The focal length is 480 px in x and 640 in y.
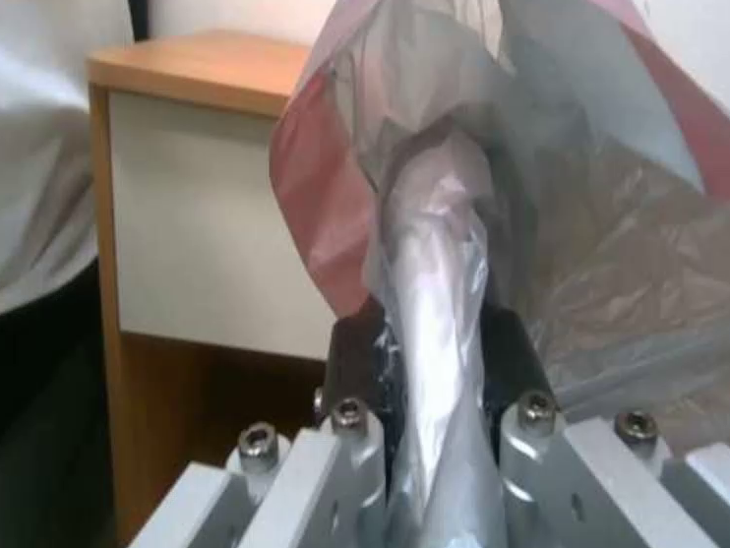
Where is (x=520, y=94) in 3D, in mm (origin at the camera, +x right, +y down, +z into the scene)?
(40, -34, 120)

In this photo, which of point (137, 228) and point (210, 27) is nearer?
point (137, 228)

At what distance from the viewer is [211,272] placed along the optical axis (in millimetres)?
390

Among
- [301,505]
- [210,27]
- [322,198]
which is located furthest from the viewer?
[210,27]

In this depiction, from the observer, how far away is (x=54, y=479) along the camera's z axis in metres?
0.550

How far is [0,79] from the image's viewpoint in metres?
0.337

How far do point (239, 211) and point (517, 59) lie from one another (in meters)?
0.291

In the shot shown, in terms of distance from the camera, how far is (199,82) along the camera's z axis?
1.111ft

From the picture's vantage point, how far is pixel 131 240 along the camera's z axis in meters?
0.378

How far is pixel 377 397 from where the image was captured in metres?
0.106

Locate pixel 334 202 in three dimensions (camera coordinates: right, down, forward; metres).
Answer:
(-0.009, -0.016, 0.142)

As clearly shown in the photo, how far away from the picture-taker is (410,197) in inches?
4.70

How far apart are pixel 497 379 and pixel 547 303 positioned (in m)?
0.059

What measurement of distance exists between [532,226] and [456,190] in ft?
0.129

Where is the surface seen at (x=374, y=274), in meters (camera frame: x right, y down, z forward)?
(0.003, 0.000, 0.134)

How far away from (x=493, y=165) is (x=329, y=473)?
8.1 centimetres

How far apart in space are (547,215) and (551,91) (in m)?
0.033

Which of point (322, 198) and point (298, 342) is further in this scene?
point (298, 342)

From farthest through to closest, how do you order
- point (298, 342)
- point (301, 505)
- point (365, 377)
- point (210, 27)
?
1. point (210, 27)
2. point (298, 342)
3. point (365, 377)
4. point (301, 505)

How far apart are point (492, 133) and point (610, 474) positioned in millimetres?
75

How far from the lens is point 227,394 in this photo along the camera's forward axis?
2.272ft

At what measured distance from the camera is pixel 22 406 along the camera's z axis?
1.462 ft

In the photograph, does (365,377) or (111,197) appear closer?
(365,377)
